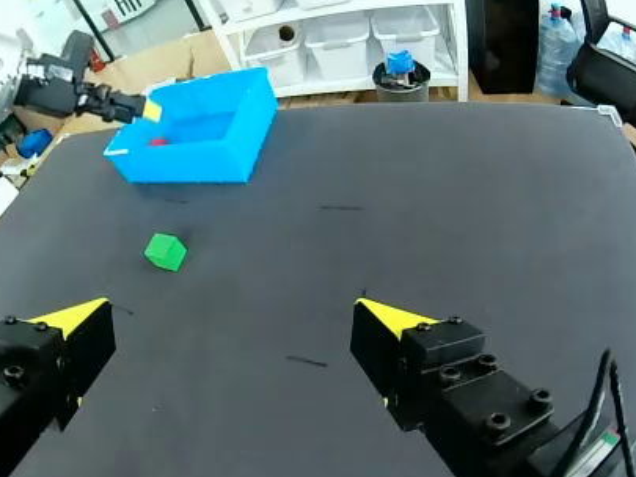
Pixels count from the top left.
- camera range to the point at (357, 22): 52.3 inches
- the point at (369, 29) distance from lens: 52.5 inches
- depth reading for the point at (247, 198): 15.3 inches
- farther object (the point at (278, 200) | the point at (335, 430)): the point at (278, 200)
